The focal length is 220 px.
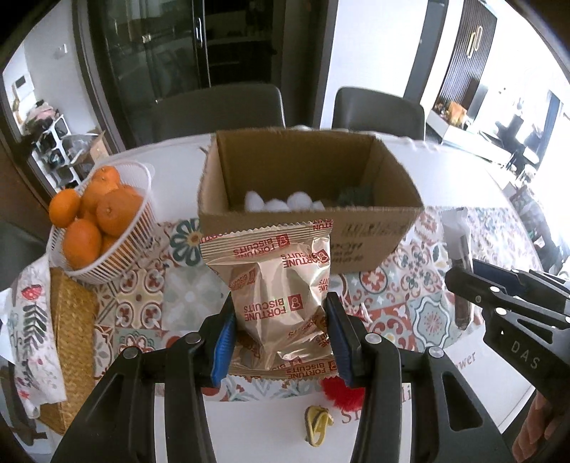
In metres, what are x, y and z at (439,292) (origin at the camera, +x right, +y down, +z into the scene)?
(0.278, 0.089, 0.307)

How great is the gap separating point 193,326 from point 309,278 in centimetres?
24.2

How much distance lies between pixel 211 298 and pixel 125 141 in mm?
1726

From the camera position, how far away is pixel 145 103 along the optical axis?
1.066 meters

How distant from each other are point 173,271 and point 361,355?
313mm

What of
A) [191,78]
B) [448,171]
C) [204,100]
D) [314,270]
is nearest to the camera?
[314,270]

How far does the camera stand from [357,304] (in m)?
0.297

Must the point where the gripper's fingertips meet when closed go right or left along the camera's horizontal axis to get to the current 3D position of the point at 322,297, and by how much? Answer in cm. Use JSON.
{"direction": "right", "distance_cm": 1.9}

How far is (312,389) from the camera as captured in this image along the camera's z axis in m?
0.233

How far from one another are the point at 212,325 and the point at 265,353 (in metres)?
0.027

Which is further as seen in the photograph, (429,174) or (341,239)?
(429,174)

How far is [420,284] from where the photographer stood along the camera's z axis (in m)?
0.316

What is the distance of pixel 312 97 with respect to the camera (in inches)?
48.75

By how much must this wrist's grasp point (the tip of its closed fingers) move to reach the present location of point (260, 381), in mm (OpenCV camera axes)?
(-27, 143, 106)

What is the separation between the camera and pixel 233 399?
22.2 cm

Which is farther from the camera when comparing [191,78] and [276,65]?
[276,65]

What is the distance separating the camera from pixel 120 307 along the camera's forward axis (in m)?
0.270

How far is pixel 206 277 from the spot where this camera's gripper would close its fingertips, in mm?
212

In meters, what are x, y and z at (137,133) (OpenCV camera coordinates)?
(-1.099, -0.827, 1.237)

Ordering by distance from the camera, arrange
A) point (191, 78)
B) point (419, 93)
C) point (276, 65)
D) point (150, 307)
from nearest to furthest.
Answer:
1. point (150, 307)
2. point (191, 78)
3. point (276, 65)
4. point (419, 93)

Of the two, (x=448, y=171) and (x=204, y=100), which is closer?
(x=204, y=100)

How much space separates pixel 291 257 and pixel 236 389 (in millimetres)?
232

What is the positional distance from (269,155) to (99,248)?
11.35 inches

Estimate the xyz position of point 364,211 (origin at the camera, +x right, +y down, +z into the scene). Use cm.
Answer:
(7.5, -2.8, 19.0)

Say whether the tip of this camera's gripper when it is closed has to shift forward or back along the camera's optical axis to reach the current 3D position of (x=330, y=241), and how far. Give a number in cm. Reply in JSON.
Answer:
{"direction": "forward", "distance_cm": 9.9}

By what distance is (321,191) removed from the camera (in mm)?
361

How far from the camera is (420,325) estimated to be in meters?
0.278
